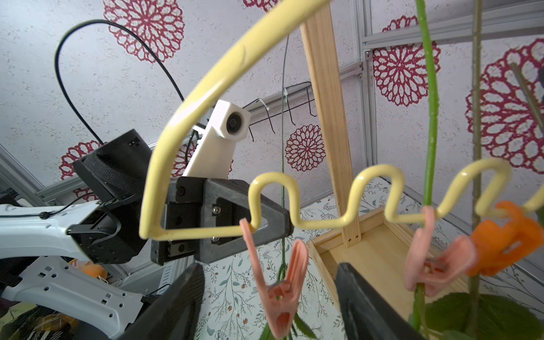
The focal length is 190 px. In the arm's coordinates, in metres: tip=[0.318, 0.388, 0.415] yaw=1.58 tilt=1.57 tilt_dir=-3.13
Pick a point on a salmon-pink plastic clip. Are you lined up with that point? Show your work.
Salmon-pink plastic clip: at (280, 309)
Spot straight below the gripper: (271, 274)
Gap right in the image ≈ -0.004 m
Gap up in the image ≈ 0.001 m
Image right, in the arm's axes = (cos(yaw), sin(yaw)) = (cos(1.58), sin(1.58)) = (-0.009, 1.000)
Image up, in the arm's axes = (-sin(yaw), cos(yaw)) = (-1.000, -0.009)
Move = gap right × image right + gap up × image up = -0.004 × (-0.009, 1.000) + 0.001 × (-1.000, -0.009) = (-0.001, -0.004) m
Target = tip + move = (0.318, 0.388) + (-0.001, -0.004) = (0.317, 0.384) m
Distance to move = √((-0.001)² + (-0.004)²) = 0.004 m
Lined up (within 0.02 m)? 0.004 < 0.02, so yes
